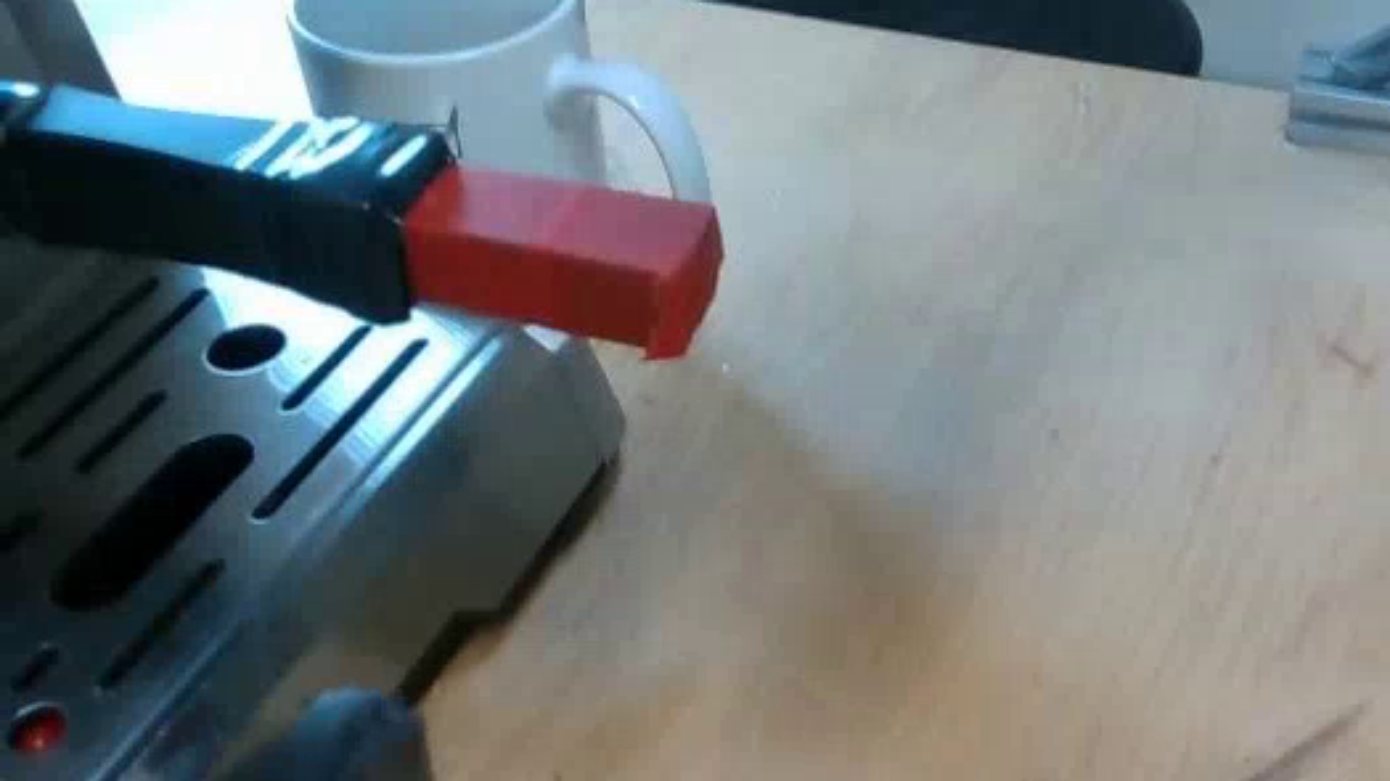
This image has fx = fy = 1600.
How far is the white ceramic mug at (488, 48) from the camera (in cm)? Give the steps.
Physical span ≈ 10.3 cm
Edges: (289, 15), (650, 75)
Span in the image = √((650 − 289)² + (75 − 15)²) = 366 px
Depth = focal length × physical span ÷ span in the image = 1600 × 10.3 ÷ 366 = 45.0 cm
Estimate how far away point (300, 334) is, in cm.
39.5
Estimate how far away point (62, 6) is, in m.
0.40
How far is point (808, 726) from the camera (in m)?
0.38
